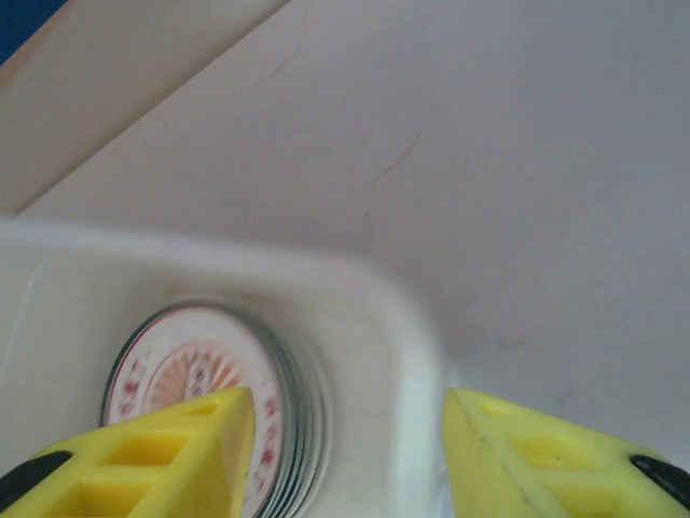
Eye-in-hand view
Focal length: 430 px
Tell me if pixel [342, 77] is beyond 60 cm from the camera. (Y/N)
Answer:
N
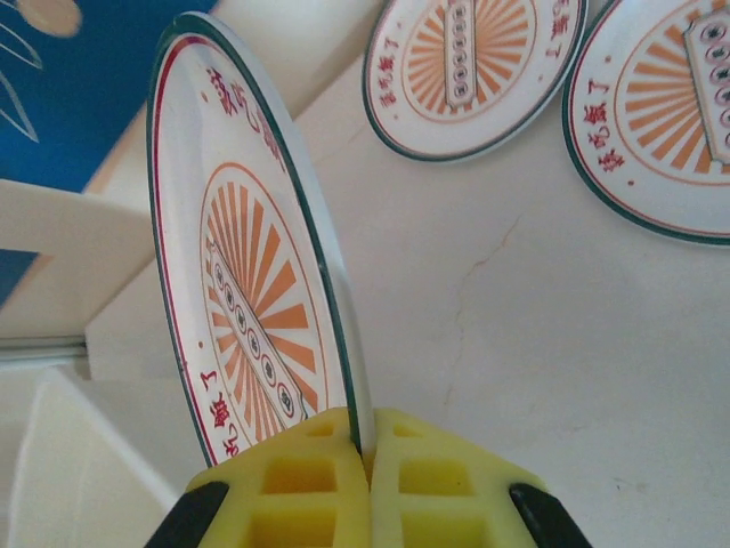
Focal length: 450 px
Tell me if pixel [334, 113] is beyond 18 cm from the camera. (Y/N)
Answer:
Y
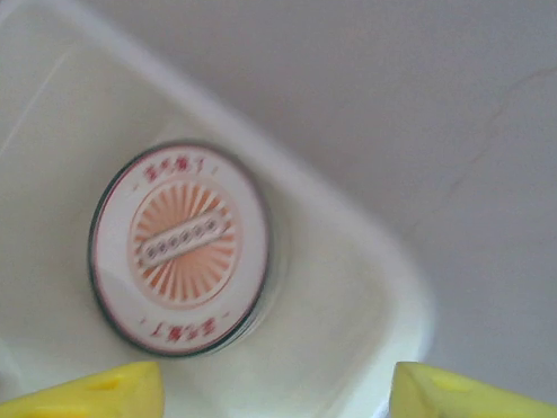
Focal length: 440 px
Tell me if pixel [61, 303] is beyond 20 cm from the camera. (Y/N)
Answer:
Y
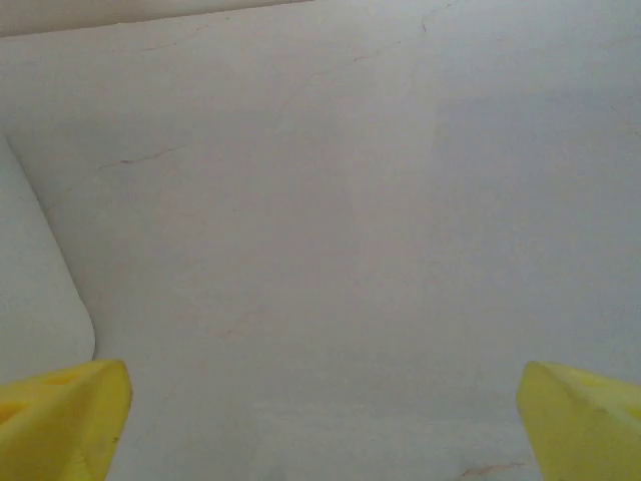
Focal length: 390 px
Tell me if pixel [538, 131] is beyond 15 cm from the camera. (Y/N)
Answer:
Y
